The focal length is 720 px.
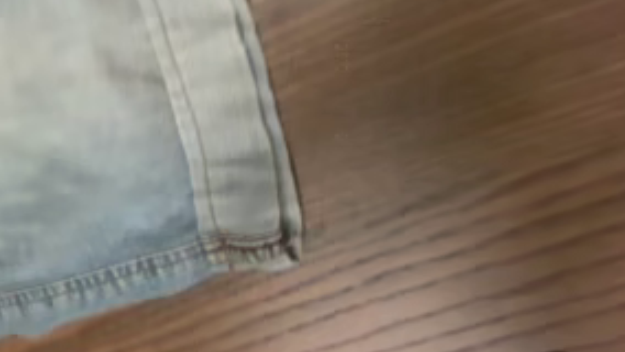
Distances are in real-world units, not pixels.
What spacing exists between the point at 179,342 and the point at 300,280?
6.0 centimetres

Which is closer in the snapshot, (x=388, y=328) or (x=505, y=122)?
(x=505, y=122)

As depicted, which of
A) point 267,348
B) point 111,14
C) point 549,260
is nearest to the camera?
point 111,14

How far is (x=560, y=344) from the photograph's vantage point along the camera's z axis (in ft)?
0.93

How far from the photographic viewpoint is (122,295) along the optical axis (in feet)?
0.96

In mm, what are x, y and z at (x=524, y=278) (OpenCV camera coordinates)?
(74, 36, 277)

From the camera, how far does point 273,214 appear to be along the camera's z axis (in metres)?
0.27

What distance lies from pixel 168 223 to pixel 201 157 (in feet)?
0.10

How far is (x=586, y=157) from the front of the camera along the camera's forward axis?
260 millimetres

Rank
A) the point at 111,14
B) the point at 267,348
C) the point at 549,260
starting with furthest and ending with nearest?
the point at 267,348
the point at 549,260
the point at 111,14

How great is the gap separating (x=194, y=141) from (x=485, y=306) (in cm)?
12.3

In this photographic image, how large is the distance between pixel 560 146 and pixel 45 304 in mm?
212

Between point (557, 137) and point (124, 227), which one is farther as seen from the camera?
point (124, 227)

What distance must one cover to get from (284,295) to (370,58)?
99 mm

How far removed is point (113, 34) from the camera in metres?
0.26

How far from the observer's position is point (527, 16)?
0.805 ft

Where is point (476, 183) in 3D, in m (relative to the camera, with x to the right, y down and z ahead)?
(0.056, 0.002, 0.266)

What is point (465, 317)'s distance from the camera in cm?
28.4

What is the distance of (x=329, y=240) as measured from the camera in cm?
27.8

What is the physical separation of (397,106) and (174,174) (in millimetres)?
86

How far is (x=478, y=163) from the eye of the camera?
263 mm

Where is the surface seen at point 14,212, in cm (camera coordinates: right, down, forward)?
(-12.4, 1.6, 28.4)
